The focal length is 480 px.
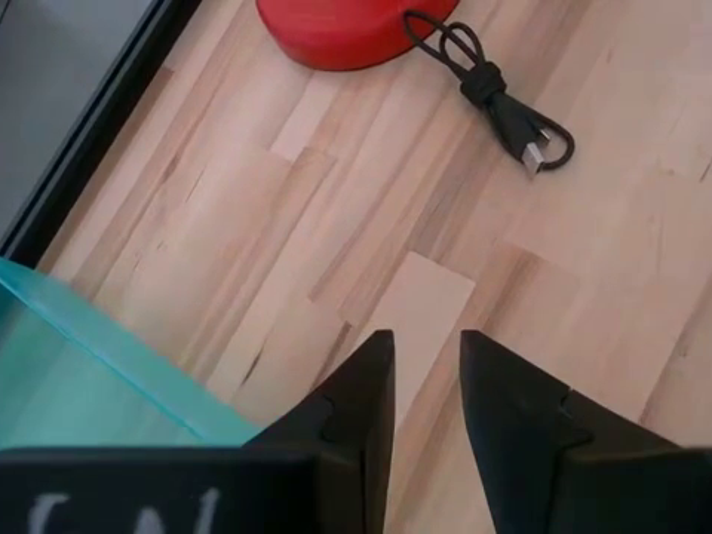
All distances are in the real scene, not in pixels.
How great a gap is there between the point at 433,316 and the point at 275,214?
12.0 centimetres

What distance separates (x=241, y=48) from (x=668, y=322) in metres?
0.322

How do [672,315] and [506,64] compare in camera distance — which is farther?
[506,64]

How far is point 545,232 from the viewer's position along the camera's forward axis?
0.785 feet

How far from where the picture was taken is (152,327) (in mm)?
314

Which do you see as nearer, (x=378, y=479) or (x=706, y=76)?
(x=378, y=479)

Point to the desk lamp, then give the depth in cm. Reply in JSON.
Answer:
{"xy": [346, 31], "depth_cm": 28.8}

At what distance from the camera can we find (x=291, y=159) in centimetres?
30.9

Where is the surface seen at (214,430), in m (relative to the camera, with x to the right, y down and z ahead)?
(-0.066, 0.076, 0.227)

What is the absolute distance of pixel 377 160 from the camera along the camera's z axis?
285mm

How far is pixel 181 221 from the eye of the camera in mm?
328

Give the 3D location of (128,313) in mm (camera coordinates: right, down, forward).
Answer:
(-149, 31, 324)

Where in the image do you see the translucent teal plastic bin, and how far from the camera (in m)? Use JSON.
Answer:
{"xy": [12, 356], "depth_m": 0.348}

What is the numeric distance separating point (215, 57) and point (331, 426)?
0.356m

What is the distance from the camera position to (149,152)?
356 mm

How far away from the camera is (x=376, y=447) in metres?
0.068

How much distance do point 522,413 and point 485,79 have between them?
0.757 feet

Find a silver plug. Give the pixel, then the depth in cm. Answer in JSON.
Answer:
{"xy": [494, 95], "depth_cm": 25.6}

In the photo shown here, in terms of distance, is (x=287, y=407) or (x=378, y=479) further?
(x=287, y=407)

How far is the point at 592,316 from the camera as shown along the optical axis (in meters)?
0.221
